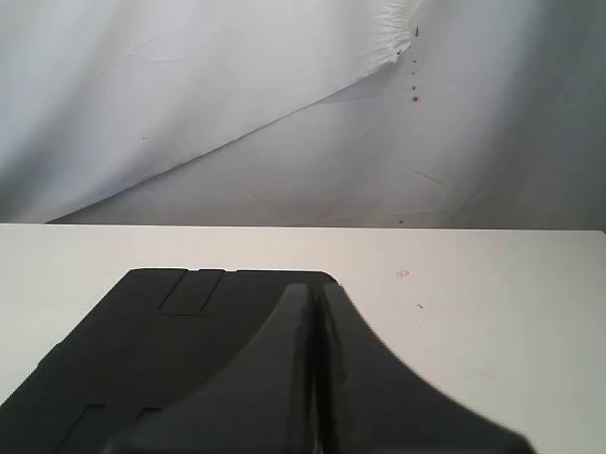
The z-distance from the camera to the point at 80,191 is 1.068m.
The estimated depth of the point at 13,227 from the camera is 0.784m.
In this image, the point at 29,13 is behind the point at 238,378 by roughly 0.851m.
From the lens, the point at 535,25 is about 0.851m away.
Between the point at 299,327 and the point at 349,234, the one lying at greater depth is the point at 349,234.
